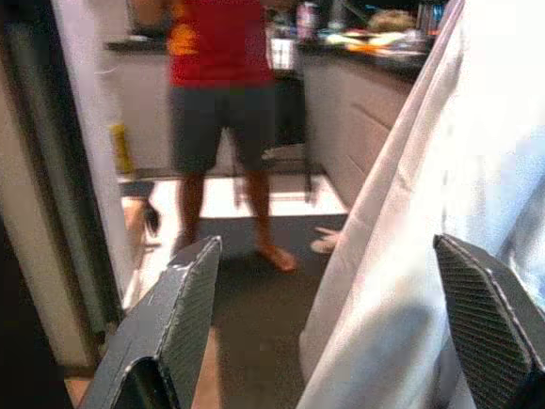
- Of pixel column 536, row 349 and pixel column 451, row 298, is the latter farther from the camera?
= yes
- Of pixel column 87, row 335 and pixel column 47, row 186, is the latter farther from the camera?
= no
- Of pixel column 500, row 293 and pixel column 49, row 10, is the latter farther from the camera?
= yes
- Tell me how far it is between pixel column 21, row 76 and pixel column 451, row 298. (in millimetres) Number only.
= 950
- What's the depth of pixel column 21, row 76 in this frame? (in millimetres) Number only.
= 805
